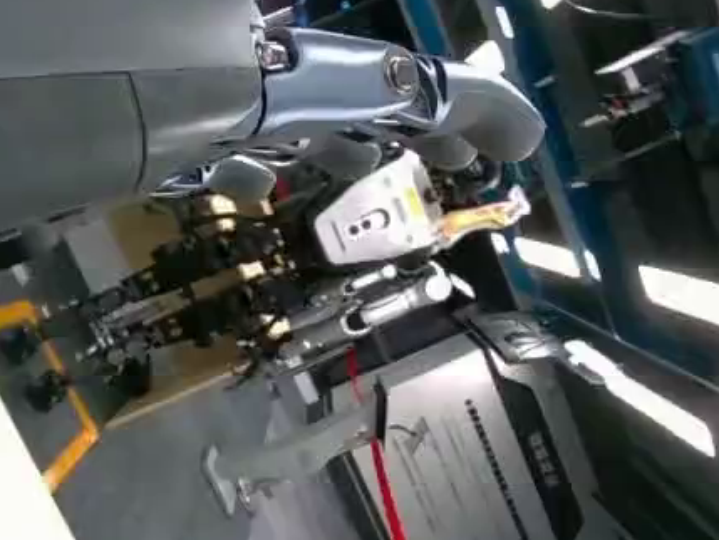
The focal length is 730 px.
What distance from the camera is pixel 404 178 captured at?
213.0 centimetres

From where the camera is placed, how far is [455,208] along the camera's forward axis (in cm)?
220.5

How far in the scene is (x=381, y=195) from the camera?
2127 mm

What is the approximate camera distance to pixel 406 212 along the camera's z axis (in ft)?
6.974
